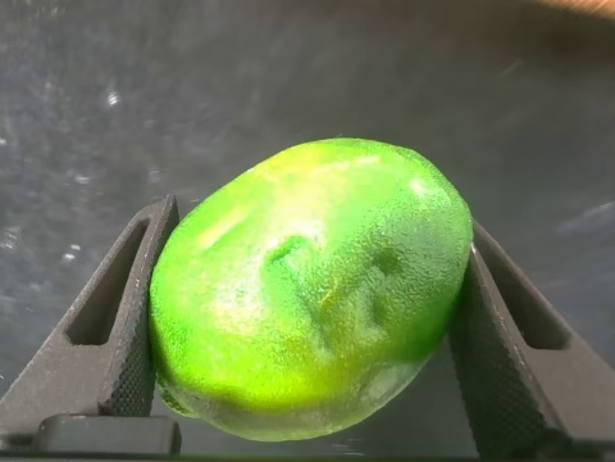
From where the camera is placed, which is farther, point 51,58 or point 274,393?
point 51,58

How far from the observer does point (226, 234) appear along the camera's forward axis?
82 millimetres

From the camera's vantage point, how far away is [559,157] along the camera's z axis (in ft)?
0.639

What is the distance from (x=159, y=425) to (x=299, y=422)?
0.108 feet

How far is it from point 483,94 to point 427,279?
0.417ft

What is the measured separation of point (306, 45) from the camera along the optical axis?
6.87 inches

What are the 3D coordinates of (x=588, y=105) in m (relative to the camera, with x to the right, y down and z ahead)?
(0.121, -0.054, 0.191)

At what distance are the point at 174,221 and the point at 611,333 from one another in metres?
0.218

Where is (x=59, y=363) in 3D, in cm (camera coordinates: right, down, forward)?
(-4.5, 2.4, 7.1)

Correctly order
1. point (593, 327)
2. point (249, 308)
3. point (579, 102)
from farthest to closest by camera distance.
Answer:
point (593, 327) → point (579, 102) → point (249, 308)

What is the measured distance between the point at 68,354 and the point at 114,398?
13 mm

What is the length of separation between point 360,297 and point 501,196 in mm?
141

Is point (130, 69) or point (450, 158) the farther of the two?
point (450, 158)

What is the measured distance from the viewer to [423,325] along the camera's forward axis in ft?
0.304

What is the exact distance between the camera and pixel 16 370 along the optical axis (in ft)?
0.628

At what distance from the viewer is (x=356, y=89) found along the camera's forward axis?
0.591ft

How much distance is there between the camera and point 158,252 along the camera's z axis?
9.9 cm

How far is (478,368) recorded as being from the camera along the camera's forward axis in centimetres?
9.6

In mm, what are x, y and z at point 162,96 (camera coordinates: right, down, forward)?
(-62, -57, 173)

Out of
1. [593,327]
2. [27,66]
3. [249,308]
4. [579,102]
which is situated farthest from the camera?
[593,327]

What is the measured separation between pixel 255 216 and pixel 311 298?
1.9 centimetres

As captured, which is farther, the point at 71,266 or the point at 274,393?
the point at 71,266

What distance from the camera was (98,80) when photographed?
0.169 metres
